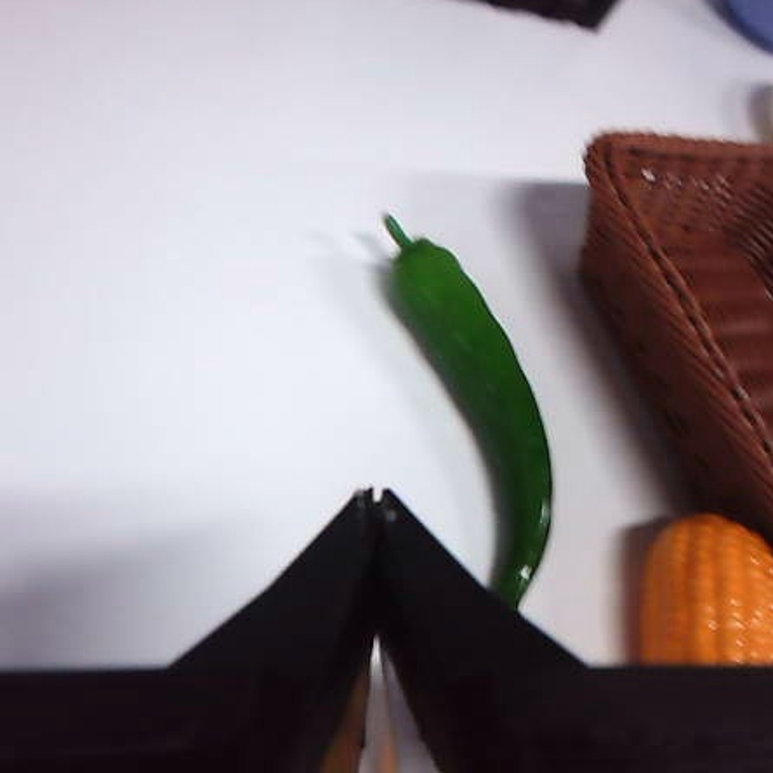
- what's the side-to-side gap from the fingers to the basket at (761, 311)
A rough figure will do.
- From here, 22 centimetres right.
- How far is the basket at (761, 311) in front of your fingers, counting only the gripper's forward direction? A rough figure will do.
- Around 31 centimetres forward.
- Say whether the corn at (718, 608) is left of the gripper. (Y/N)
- N
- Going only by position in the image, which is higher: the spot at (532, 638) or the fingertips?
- In the image, the fingertips appear higher than the spot at (532, 638).
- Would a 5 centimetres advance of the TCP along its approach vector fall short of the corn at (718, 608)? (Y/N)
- Y
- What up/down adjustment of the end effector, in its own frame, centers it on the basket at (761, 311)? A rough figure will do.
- Shift 6 centimetres down.
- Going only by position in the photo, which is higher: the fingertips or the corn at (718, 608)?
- The fingertips are higher in the photo.
